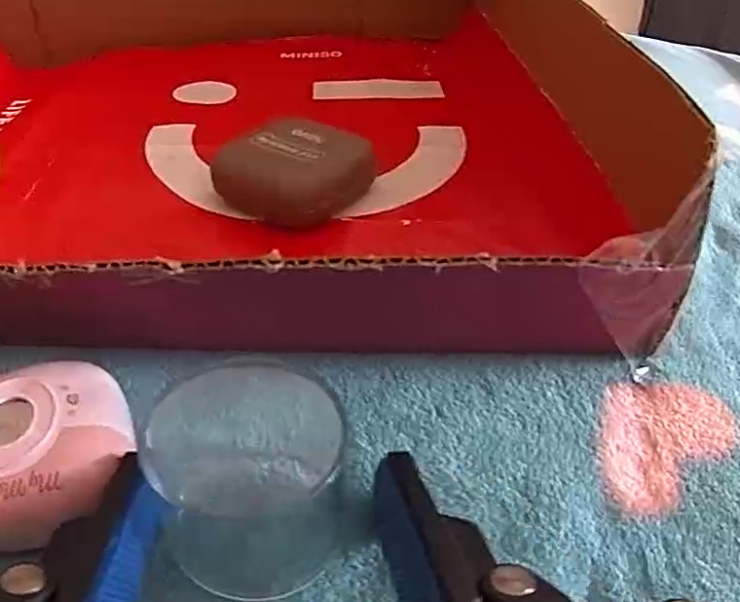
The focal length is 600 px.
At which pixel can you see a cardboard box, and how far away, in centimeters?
(165,303), 13.1 centimeters

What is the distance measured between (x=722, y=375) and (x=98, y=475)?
0.168 meters

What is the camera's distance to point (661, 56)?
15.14 inches

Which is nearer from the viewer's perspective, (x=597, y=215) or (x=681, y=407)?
(x=681, y=407)

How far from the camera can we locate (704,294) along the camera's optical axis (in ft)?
0.595

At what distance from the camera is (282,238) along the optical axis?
0.627 ft

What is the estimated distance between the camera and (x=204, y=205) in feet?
0.671

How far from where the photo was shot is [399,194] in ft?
0.700

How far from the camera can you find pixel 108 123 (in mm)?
256

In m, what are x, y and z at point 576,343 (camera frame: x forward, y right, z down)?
(0.153, 0.056, 0.011)

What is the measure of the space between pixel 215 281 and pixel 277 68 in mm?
223

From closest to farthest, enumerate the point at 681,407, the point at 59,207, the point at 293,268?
the point at 293,268 < the point at 681,407 < the point at 59,207

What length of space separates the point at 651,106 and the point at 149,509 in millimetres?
151

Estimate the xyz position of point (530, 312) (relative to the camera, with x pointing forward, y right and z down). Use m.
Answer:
(0.139, 0.038, 0.002)

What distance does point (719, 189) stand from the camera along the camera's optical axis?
0.237 m

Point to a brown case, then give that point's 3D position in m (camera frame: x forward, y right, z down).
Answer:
[291, 170], at (0.189, -0.025, -0.042)

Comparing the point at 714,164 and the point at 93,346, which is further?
the point at 93,346

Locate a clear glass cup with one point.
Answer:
(249, 482)

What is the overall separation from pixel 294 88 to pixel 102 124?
0.098m

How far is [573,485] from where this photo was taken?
129 mm
